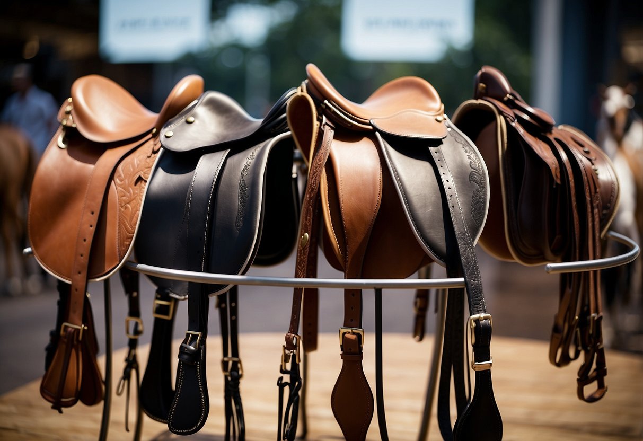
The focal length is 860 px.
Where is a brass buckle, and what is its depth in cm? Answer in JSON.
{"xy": [473, 340], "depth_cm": 195.6}
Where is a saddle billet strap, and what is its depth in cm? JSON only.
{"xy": [199, 302], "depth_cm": 207.6}
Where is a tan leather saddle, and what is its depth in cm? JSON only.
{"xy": [93, 214], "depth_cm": 222.2}
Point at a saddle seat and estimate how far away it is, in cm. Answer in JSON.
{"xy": [386, 106], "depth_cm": 236.5}
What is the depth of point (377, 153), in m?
2.104
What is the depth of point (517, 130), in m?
2.235
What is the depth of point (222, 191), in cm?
212.7
